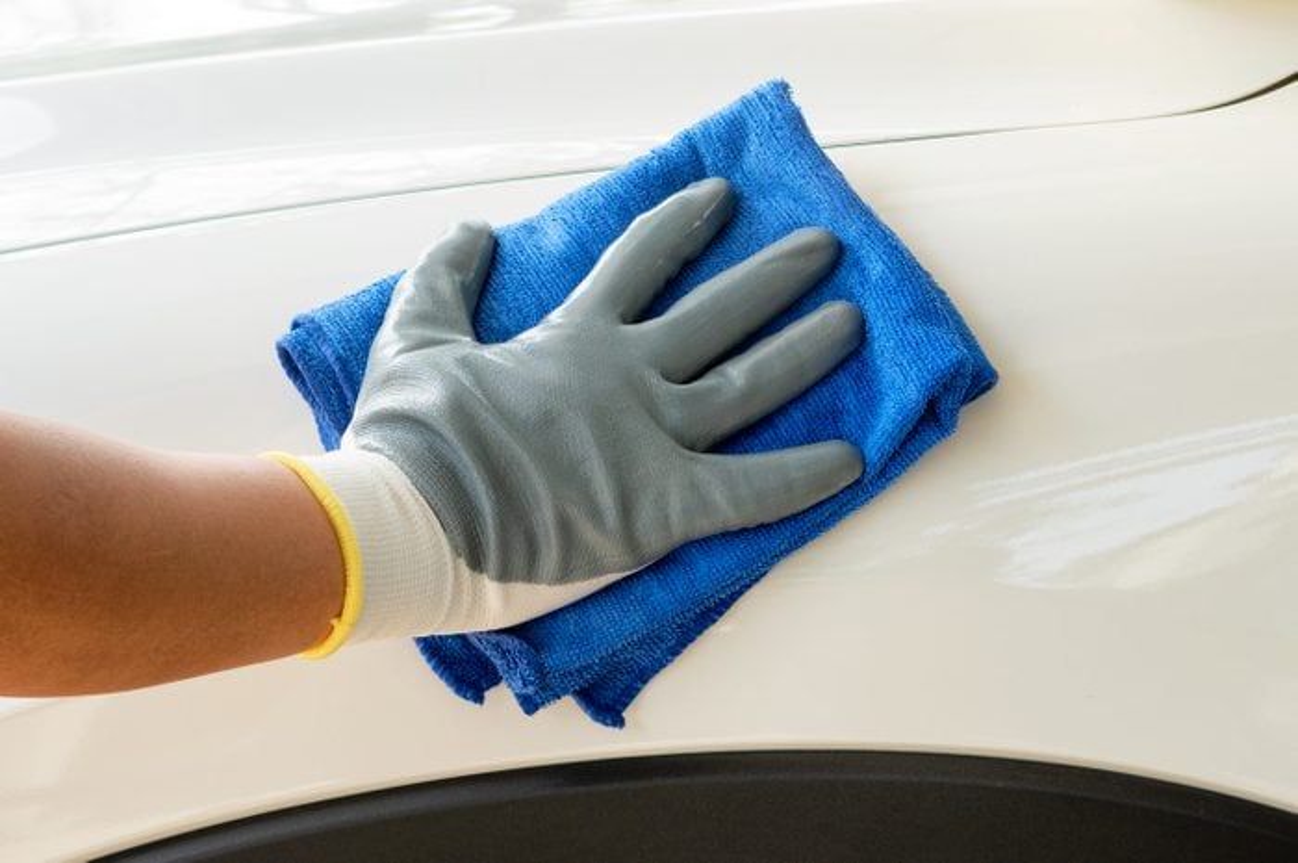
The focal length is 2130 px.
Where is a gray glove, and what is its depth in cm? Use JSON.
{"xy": [577, 425], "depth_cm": 84.3}
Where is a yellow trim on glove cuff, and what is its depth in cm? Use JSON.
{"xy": [343, 546], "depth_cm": 80.5}
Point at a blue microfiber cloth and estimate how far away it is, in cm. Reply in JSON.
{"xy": [840, 405], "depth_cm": 85.8}
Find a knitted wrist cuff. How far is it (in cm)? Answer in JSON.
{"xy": [381, 546], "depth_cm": 81.1}
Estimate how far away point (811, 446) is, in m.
0.841
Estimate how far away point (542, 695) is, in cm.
84.7
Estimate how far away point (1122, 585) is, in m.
0.843
